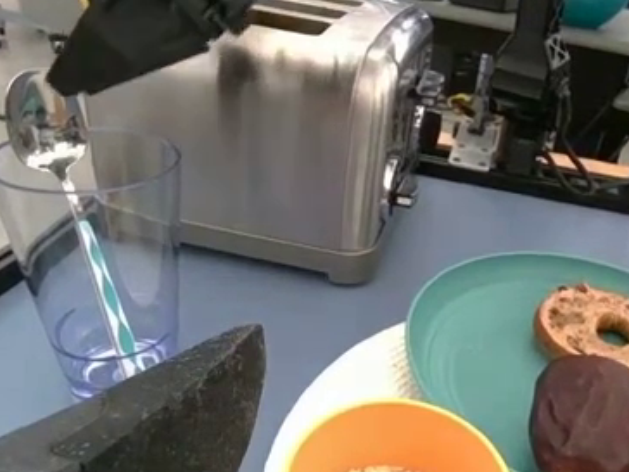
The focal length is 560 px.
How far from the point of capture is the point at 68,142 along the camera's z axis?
31.6 cm

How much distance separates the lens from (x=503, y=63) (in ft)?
1.98

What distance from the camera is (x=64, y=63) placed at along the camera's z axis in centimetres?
28.5

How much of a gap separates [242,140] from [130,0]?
17.4 cm

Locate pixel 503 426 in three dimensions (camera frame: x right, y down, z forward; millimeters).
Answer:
(116, 118, 327)

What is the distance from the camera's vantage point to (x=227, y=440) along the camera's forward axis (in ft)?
0.30

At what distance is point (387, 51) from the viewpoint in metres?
0.42

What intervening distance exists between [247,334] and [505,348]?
0.33m

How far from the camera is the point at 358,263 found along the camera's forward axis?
45.3cm

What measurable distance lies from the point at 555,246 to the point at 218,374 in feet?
1.71

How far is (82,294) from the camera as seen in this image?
0.31 metres

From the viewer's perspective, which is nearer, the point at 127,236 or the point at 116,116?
the point at 127,236

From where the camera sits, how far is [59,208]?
28.0 cm

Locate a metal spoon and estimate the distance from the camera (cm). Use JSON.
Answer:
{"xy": [44, 118], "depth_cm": 30.4}

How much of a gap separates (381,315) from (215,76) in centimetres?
21.2

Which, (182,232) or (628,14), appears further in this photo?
(628,14)

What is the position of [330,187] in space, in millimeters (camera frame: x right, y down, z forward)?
(14, -36, 431)
